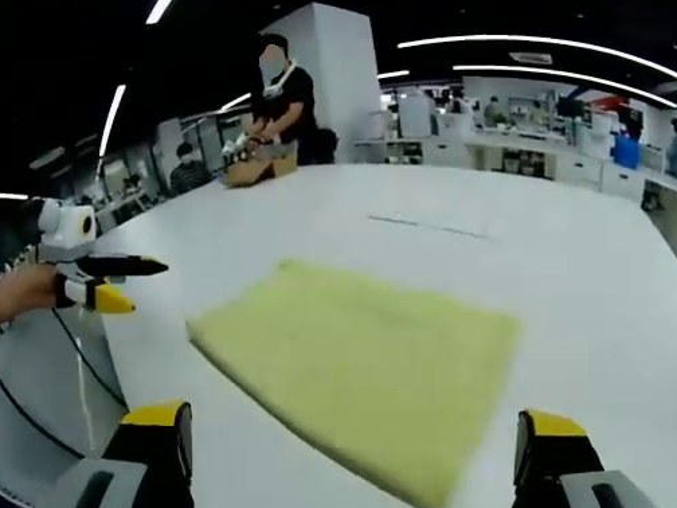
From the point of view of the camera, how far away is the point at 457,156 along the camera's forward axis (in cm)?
217.9

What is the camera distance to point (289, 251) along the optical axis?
0.528 m

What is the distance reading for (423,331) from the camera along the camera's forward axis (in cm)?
28.5

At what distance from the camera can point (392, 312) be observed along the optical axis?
32.0 centimetres

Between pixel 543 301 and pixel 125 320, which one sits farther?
pixel 125 320

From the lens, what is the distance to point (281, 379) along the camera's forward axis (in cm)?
25.7

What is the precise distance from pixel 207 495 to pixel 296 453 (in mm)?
87

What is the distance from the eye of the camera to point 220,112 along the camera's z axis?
525.5cm

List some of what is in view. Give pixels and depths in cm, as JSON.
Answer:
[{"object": "brown cardboard box", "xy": [253, 170], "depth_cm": 130.0}, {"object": "standing person", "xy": [285, 100], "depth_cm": 149.5}]

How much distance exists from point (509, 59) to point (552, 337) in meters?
6.894

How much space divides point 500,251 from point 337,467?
0.397 meters

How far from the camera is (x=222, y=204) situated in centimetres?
105.3

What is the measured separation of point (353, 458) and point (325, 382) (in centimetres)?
8.4

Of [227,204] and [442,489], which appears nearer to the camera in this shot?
[442,489]

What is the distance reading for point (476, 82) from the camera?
506.8 centimetres

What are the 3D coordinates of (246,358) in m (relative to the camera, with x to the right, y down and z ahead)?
(-0.103, 0.114, 0.290)

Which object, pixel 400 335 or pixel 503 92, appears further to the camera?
pixel 503 92

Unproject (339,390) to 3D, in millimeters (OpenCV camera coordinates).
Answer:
(0, 123, 237)
